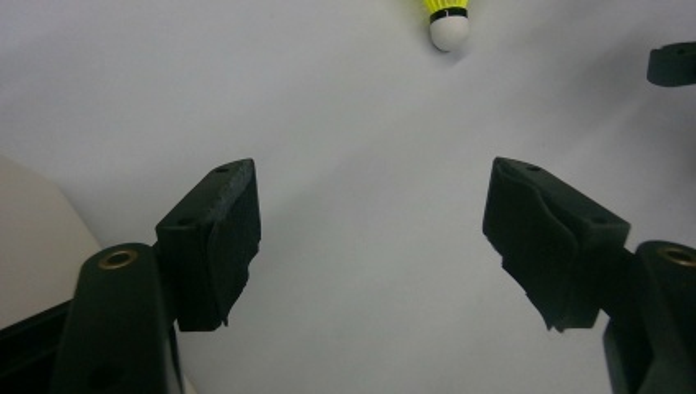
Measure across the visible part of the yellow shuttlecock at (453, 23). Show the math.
Physical size: about 2.5 cm
Edge pixels: (431, 25), (468, 23)
Size in pixels = sqrt((468 - 431)^2 + (25 - 23)^2) = 37 px
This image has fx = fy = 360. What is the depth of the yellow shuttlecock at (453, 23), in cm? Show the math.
Depth = focal length * physical size / size in pixels = 360 * 2.5 / 37 = 24.3 cm
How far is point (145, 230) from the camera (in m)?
0.207
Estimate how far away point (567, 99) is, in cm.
27.1
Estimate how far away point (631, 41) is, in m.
0.294
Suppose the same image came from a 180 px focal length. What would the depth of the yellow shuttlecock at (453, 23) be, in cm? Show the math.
Depth = focal length * physical size / size in pixels = 180 * 2.5 / 37 = 12.2 cm
